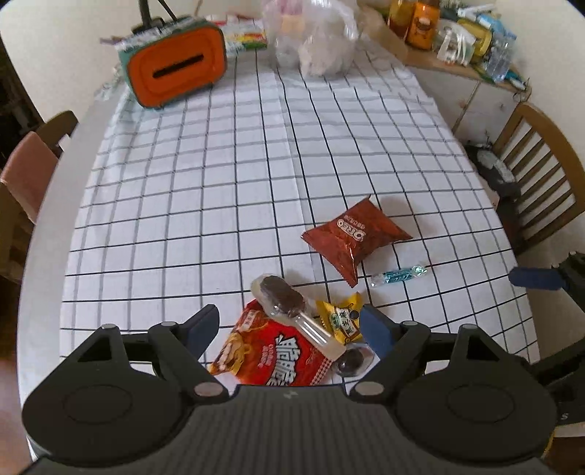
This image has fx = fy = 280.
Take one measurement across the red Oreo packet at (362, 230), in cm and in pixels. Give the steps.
Actual span ≈ 8.1 cm
Endpoints: (328, 260), (383, 213)
Span in the image = √((383 − 328)² + (260 − 213)²) = 72 px
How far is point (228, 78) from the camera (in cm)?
48.9
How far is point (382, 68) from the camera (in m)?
0.538
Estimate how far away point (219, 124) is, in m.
0.420
